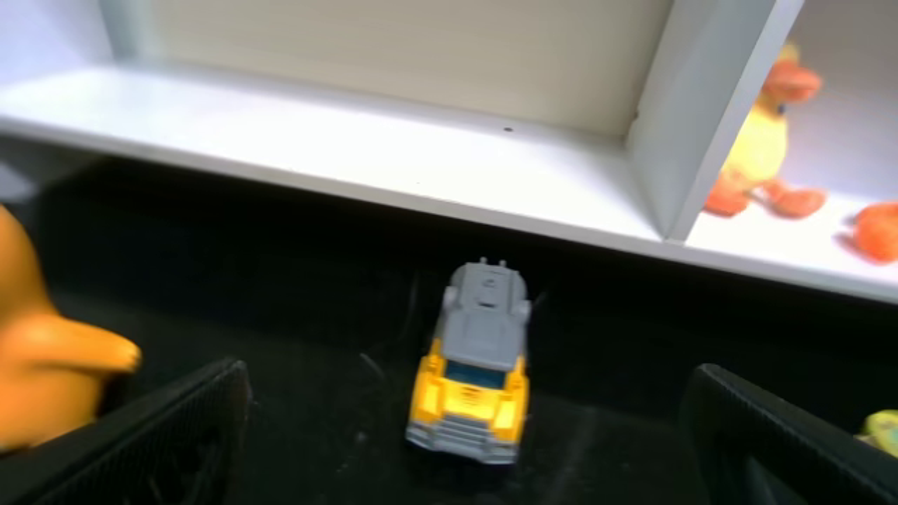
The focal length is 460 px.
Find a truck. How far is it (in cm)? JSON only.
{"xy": [474, 368], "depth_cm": 22.8}
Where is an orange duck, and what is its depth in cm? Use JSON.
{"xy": [41, 357], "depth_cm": 18.8}
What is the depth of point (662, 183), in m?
0.310
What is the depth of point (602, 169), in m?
0.373
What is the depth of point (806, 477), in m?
0.063
